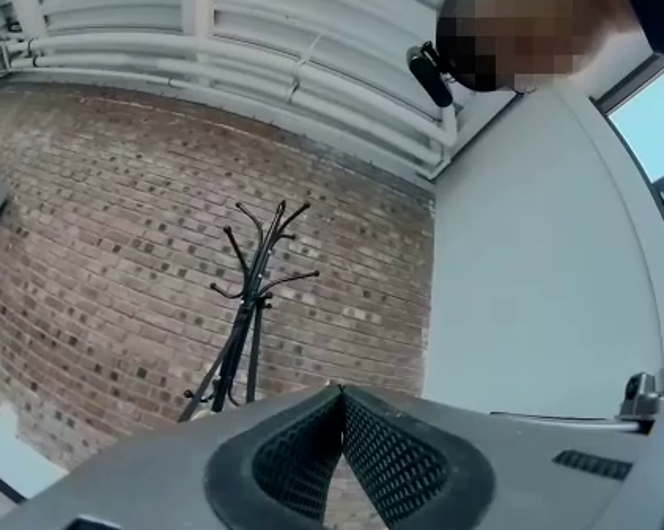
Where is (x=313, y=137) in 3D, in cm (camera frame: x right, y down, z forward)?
(-12.7, -87.2, 151.4)

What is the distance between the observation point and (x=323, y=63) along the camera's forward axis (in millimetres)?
1280

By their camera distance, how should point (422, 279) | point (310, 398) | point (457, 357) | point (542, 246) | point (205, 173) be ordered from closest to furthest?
point (310, 398)
point (542, 246)
point (457, 357)
point (205, 173)
point (422, 279)

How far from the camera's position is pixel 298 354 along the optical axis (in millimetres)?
1020

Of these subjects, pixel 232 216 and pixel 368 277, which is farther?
pixel 368 277

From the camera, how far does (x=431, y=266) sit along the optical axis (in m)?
1.446

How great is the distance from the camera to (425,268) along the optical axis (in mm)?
1422

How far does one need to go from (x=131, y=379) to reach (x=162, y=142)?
4.181 ft

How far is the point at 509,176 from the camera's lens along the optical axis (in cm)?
108.1

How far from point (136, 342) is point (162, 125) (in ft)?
4.202

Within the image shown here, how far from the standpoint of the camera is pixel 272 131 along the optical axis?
4.680 feet

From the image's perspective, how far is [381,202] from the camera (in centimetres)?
149.6

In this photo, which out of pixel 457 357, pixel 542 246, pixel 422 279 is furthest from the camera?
pixel 422 279

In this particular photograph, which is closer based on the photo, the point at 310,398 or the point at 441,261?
the point at 310,398

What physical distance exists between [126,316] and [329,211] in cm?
114.0

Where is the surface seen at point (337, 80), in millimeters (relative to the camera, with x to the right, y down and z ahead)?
(24, -981, 1084)

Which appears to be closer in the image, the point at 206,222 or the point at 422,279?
the point at 206,222

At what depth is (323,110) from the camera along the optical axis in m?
1.249

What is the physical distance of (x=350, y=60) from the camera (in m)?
1.276

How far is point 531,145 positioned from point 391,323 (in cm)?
124.7

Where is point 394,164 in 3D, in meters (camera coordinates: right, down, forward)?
(0.459, -0.754, 1.663)

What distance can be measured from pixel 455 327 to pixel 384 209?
32.63 inches

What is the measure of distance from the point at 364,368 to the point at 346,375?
0.095m
